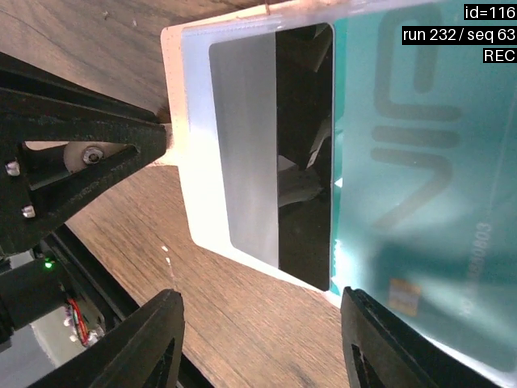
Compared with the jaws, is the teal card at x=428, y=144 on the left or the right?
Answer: Right
